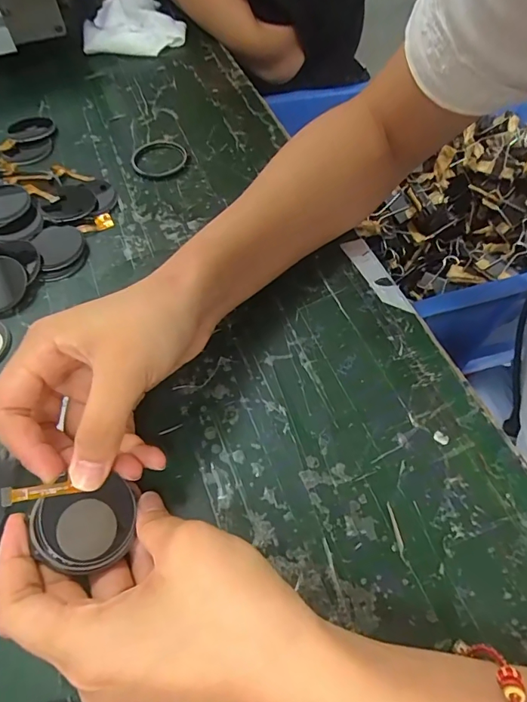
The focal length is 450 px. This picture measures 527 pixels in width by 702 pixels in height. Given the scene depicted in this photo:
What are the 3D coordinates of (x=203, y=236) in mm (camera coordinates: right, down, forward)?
(-33, -63, 250)

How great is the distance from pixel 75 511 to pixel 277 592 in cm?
9.5

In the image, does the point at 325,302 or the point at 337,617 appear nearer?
the point at 337,617

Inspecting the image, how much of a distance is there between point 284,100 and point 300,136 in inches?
10.74

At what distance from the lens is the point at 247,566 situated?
0.167 m

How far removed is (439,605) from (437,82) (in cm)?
26.8

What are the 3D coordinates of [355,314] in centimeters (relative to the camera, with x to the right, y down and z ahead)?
(5.9, -2.4, 29.3)

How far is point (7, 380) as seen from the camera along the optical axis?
19.9cm

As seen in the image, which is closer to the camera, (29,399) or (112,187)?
(29,399)

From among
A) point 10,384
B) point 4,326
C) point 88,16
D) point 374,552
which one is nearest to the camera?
point 10,384

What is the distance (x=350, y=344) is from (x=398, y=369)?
0.106 ft

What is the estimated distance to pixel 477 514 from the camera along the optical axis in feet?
0.748

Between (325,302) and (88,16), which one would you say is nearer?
(325,302)

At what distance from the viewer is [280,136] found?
400 mm

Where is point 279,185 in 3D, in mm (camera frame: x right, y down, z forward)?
(10, -102, 281)

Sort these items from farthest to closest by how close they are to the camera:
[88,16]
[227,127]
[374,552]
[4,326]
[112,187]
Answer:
1. [88,16]
2. [227,127]
3. [112,187]
4. [4,326]
5. [374,552]

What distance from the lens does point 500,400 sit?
0.450m

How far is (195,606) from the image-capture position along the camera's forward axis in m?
0.156

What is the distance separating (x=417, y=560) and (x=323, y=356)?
12.1cm

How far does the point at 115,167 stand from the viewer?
0.377 m

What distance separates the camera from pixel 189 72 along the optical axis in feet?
1.481

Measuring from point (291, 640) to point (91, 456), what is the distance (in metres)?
0.109

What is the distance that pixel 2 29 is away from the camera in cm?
40.7
